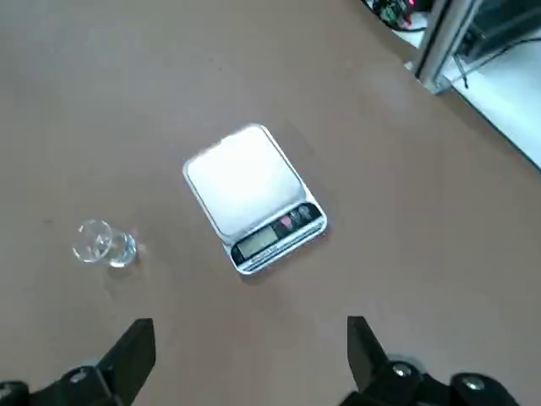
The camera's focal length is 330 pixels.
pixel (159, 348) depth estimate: 454 millimeters
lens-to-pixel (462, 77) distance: 541 millimeters
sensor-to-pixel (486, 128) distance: 507 millimeters
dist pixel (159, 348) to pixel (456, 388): 443 millimeters
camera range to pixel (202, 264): 487 millimeters
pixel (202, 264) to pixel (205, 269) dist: 9 millimeters
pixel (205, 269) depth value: 484 millimeters
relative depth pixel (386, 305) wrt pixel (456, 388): 346 millimeters
